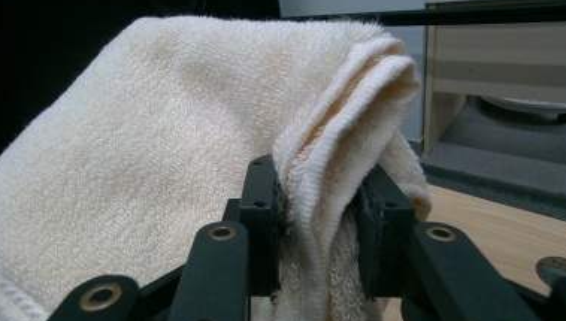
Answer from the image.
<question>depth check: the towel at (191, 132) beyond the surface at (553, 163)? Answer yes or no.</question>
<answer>No</answer>
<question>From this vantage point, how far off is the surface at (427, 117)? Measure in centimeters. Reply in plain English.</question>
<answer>Measured from the camera, the surface at (427, 117) is 142.2 centimeters away.</answer>
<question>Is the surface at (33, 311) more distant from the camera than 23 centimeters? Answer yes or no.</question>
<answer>No</answer>
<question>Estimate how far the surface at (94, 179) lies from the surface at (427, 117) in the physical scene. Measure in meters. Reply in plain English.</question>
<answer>Taking depth into account, the surface at (427, 117) and the surface at (94, 179) are 1.502 meters apart.</answer>
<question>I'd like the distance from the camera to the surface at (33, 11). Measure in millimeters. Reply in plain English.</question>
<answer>The camera is separated from the surface at (33, 11) by 993 millimeters.</answer>
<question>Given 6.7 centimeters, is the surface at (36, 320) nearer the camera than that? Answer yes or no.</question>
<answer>No</answer>
